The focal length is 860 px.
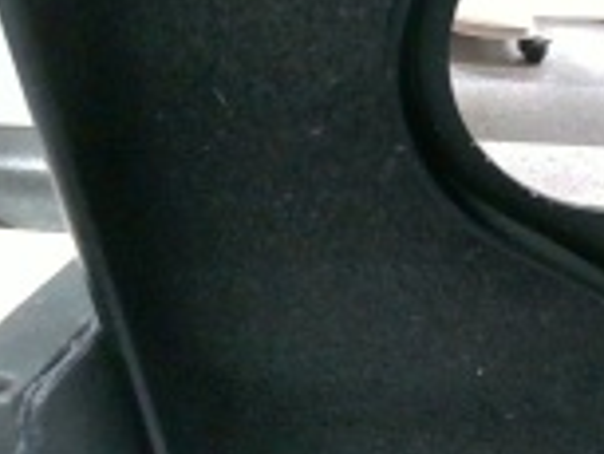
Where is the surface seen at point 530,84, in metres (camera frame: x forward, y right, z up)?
(1.824, 0.503, 0.314)

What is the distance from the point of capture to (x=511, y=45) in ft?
6.500

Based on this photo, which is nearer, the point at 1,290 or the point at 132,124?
the point at 132,124

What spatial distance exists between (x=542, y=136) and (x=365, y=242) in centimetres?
166.7

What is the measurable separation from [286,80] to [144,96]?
1.0cm

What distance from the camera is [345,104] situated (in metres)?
0.061

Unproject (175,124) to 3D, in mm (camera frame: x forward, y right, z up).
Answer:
(64, -9, 7)

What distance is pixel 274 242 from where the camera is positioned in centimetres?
6.8

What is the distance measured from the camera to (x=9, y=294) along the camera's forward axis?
1.578 feet

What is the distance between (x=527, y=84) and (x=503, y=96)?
74 mm

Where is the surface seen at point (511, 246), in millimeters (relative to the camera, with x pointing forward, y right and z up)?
(64, 16, -2)

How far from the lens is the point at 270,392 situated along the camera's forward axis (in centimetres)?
7.6

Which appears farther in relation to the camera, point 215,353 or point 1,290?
point 1,290

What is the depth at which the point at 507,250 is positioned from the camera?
0.064 m

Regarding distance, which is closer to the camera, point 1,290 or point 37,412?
point 37,412

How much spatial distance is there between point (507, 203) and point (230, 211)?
0.069ft

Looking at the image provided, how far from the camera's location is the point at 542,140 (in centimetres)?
164.5

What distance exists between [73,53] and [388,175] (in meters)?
0.023

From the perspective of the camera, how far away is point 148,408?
3.10 inches

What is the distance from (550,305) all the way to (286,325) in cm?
2.2

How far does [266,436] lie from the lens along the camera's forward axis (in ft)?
0.257
